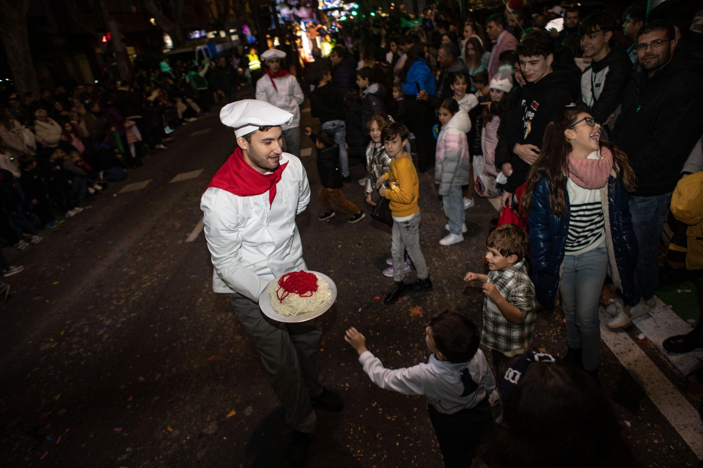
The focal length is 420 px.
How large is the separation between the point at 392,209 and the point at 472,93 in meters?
4.10

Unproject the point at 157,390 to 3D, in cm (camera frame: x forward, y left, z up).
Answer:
(435, 202, -163)

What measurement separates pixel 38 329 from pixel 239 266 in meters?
4.72

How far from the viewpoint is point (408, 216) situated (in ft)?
14.7

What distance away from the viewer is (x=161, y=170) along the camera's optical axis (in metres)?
12.4

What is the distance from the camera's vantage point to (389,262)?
18.4ft

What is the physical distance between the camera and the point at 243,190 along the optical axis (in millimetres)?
2838

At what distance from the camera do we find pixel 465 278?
3.12 meters

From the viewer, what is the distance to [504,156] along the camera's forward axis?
4625 millimetres

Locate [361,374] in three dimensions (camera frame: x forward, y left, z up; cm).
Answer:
(405, -10, -137)

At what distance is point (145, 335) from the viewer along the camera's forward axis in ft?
17.1

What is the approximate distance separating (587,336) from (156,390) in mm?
4110

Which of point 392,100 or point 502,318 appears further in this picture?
point 392,100

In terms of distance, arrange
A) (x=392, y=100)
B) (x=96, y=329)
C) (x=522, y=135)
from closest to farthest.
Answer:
1. (x=522, y=135)
2. (x=96, y=329)
3. (x=392, y=100)

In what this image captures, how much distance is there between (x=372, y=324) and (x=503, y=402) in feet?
8.40

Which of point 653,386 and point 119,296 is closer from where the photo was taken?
point 653,386

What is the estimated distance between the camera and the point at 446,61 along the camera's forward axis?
7.76 m

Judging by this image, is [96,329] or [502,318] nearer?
[502,318]

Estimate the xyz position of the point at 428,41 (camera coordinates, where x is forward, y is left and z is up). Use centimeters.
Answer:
(1312, -242, 607)

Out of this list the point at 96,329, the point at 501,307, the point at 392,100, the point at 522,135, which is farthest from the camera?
the point at 392,100

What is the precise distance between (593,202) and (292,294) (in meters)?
2.29

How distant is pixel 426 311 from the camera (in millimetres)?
4648

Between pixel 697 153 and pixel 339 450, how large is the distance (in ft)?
13.8
